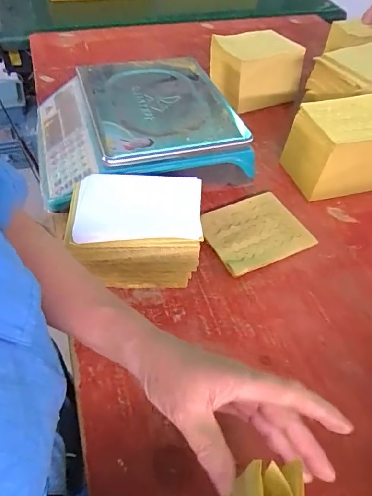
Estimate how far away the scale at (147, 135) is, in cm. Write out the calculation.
Opposite edges: (39, 170), (252, 134)
Real size ~ 37.8 cm
Size in pixels = sqrt((252 - 39)**2 + (170 - 134)**2) = 216 px
Focal length ~ 370 px
Depth = focal length * real size / size in pixels = 370 * 37.8 / 216 = 64.7 cm
